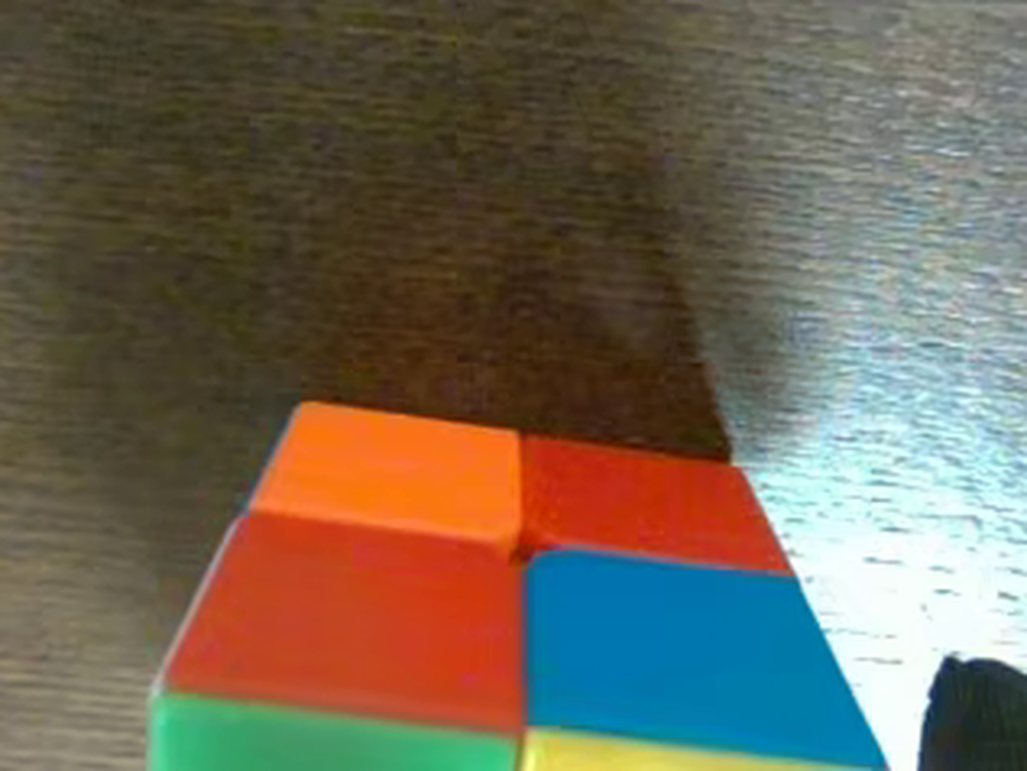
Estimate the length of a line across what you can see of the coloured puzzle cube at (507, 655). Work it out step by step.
Real size ≈ 4.9 cm
Edges: (170, 655), (830, 655)
Apparent size = 830 - 170 = 660 px
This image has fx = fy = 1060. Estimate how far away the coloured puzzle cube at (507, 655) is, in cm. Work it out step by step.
Depth = focal length * real size / apparent size = 1060 * 4.9 / 660 = 7.9 cm
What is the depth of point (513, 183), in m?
0.11
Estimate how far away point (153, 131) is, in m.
0.11
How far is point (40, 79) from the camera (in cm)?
10.6
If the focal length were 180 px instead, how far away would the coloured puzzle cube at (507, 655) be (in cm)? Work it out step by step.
Depth = focal length * real size / apparent size = 180 * 4.9 / 660 = 1.3 cm
